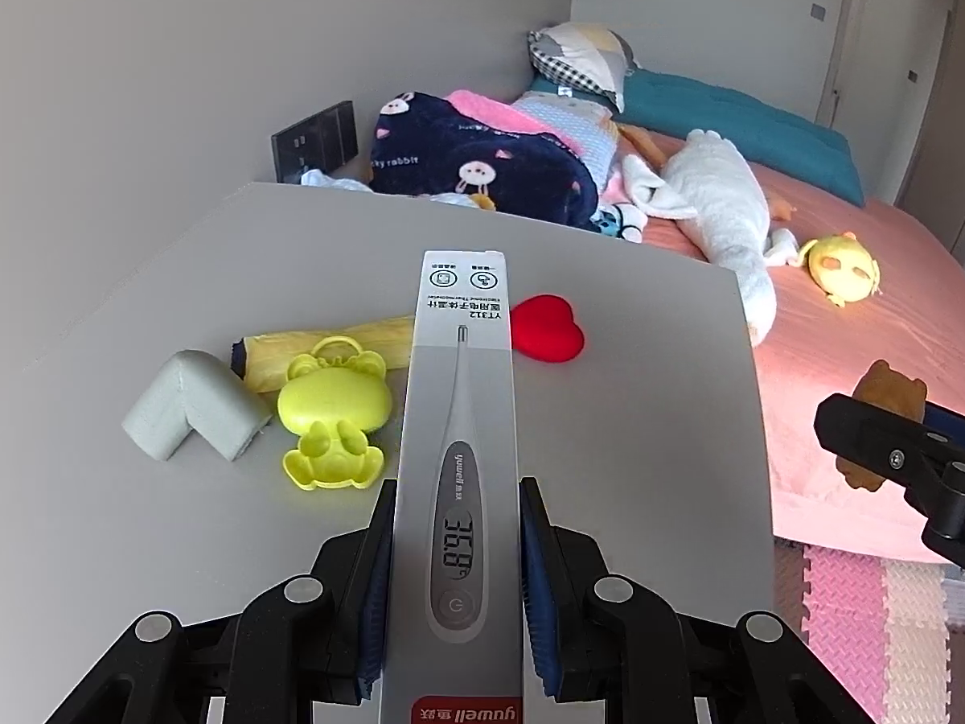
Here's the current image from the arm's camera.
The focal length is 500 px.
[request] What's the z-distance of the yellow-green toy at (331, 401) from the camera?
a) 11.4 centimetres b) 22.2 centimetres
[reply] b
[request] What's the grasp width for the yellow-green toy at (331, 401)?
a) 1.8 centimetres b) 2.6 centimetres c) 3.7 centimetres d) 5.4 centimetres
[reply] d
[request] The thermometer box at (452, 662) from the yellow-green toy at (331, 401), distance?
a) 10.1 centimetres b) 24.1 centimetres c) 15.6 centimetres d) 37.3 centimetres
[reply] c
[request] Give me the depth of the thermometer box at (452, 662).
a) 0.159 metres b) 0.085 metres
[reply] b
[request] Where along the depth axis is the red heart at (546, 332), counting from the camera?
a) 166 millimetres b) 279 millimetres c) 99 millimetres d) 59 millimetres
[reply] b
